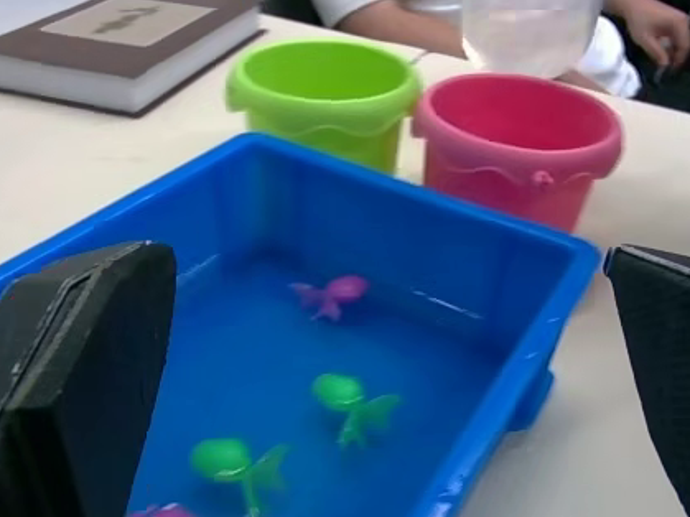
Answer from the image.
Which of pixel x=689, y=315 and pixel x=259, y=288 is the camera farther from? pixel x=259, y=288
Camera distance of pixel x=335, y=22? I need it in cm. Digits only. 92.7
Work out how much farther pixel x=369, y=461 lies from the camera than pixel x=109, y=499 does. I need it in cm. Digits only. 19.2
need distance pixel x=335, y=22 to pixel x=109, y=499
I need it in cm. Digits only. 92.9
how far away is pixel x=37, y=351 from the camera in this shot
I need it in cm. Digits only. 6.3
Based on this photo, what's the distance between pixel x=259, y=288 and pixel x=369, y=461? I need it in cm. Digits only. 13.3
